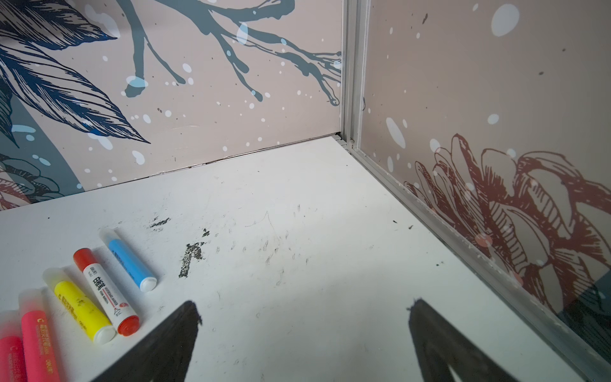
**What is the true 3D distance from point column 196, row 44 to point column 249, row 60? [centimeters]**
Roughly 9.1 cm in a straight line.

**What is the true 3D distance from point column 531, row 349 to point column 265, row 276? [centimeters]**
Roughly 23.0 cm in a straight line.

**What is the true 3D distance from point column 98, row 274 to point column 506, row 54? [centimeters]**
Roughly 46.0 cm in a straight line.

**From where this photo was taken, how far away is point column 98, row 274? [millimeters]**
229 mm.

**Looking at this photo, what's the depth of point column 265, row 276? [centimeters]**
Estimated at 23.1 cm.

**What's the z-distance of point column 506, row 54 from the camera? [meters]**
Maybe 0.202 m.

